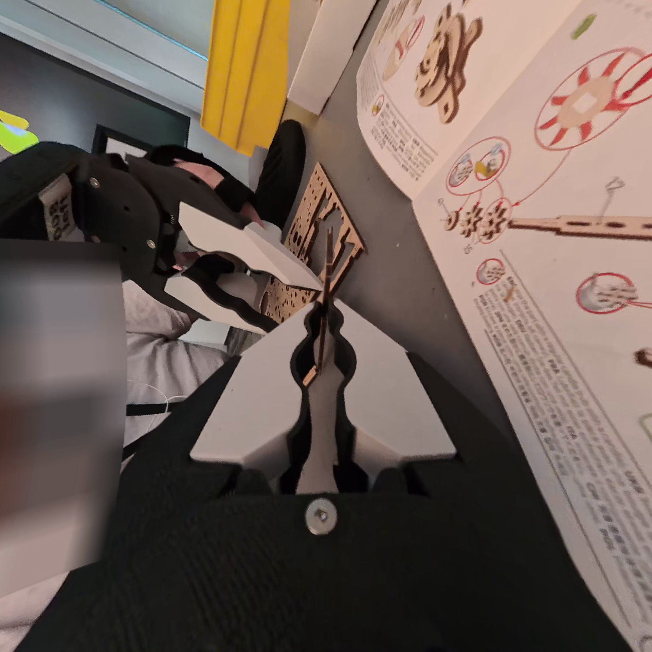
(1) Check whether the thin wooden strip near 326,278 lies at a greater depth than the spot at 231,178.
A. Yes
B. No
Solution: B
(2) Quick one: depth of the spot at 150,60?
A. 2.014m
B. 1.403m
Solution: A
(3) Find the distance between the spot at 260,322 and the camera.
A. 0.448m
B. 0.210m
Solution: B
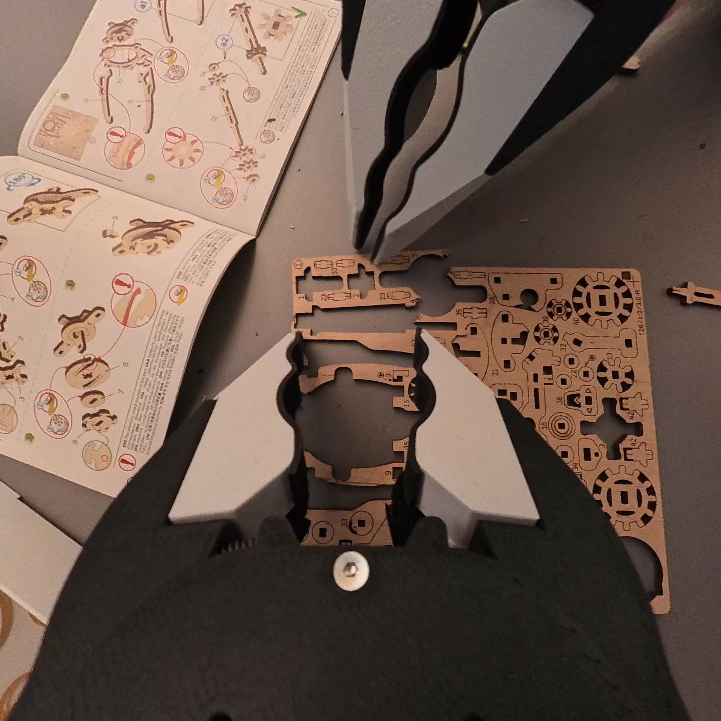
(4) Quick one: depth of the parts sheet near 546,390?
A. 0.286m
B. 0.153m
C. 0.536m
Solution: B
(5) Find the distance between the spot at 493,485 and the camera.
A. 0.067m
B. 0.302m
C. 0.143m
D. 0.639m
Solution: A
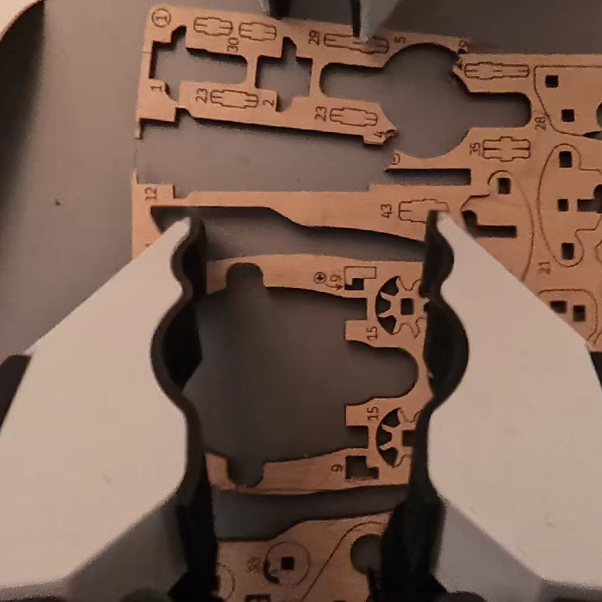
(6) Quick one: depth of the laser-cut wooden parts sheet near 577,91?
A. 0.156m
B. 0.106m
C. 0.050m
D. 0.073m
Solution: A
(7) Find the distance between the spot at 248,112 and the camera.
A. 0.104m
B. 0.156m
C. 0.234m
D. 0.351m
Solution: B
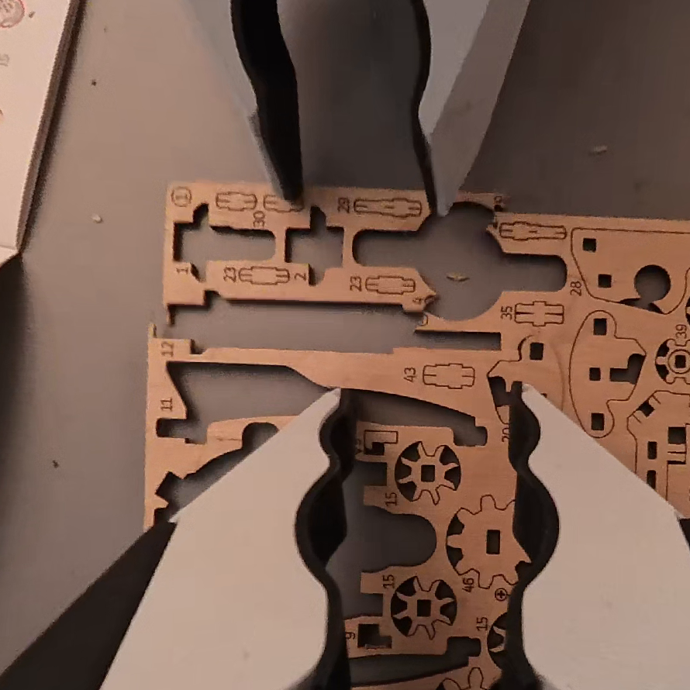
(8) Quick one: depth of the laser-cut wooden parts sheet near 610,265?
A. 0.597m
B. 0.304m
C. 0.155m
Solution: C
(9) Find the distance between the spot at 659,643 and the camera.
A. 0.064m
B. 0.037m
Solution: A
